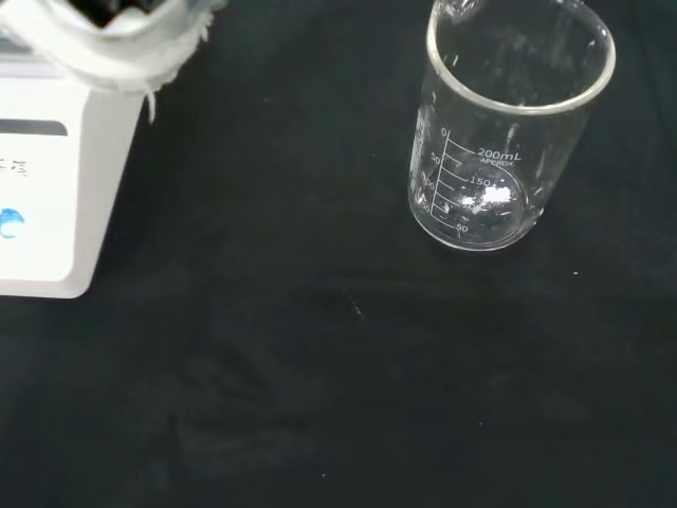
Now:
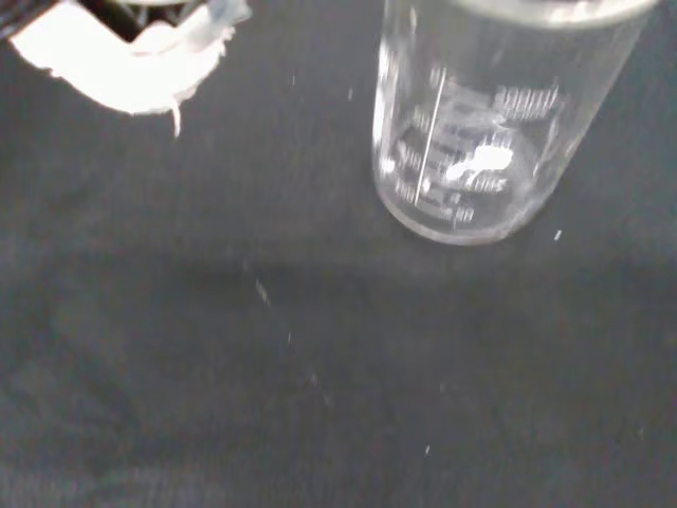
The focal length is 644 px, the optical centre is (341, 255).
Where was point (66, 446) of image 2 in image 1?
[227, 415]
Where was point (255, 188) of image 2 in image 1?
[350, 235]
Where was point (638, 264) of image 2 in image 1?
[636, 296]
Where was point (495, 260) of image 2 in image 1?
[529, 291]
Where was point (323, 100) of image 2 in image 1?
[398, 168]
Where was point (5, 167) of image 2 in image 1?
[168, 216]
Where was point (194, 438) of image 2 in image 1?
[316, 413]
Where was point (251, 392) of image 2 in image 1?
[354, 382]
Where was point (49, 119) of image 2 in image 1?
[197, 180]
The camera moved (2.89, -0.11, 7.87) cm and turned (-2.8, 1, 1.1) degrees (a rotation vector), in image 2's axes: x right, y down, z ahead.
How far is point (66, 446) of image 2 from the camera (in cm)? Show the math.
Match in image 1: (227, 415)
Lens distortion: small
Without the rotation = (227, 415) rotated by (2.8, -1, -1.1) degrees = (219, 385)
Shift in x = 219 - 66 = 153 px
Pixels from centre = 219 - 341 = -122 px
Depth = (focal length * move right - pixels from centre * move ahead) / shift = (644 * 2.89 - (-122) * 7.87) / 153 = (1861.16 - (-960.14)) / 153 = 2821.3 / 153 = 18.4 cm
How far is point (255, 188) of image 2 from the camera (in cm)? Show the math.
Match in image 1: (350, 235)
Lens distortion: small
Without the rotation = (350, 235) rotated by (2.8, -1, -1.1) degrees = (338, 203)
Shift in x = 338 - 255 = 83 px
Pixels from centre = 338 - 341 = -3 px
Depth = (focal length * move right - pixels from centre * move ahead) / shift = (644 * 2.89 - (-3) * 7.87) / 83 = (1861.16 - (-23.61)) / 83 = 1884.77 / 83 = 22.7 cm
